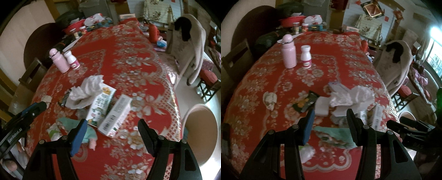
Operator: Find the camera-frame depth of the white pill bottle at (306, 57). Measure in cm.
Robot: 35.2
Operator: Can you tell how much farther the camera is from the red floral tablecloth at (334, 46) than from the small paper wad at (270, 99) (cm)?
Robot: 42.0
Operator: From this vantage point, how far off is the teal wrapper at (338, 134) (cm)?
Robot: 18.2
